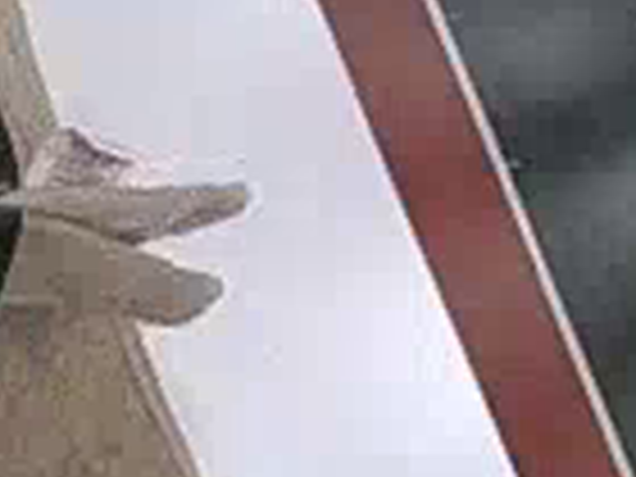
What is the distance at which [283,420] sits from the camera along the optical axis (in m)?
0.363

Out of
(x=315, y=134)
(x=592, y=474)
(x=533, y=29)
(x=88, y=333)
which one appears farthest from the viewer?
(x=533, y=29)

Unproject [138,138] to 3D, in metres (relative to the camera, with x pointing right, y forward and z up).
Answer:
(-0.064, 0.353, 0.036)

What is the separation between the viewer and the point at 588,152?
4.023 meters

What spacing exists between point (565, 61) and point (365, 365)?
409.0 centimetres

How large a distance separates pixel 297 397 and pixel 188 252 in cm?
7.1

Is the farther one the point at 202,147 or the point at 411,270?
the point at 411,270

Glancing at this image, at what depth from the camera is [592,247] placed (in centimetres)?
359.2

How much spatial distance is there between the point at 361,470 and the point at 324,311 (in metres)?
0.066

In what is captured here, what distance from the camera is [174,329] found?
33.4cm

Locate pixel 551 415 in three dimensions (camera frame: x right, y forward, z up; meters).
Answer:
(0.650, 2.737, -0.490)

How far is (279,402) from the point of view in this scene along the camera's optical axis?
0.366m

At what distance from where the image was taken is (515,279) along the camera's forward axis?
286.1 centimetres

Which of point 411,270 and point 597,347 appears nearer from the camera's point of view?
point 411,270

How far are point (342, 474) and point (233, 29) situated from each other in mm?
194

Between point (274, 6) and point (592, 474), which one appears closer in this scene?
point (274, 6)

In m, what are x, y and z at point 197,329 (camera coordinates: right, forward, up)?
(-0.041, 0.344, -0.031)

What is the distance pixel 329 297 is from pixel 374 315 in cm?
3.3

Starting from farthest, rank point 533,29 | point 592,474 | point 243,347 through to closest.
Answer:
point 533,29, point 592,474, point 243,347

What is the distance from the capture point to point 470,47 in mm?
3257

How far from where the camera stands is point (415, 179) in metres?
2.535

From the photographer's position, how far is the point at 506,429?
2466mm

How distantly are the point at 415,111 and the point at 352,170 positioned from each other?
2.265 meters
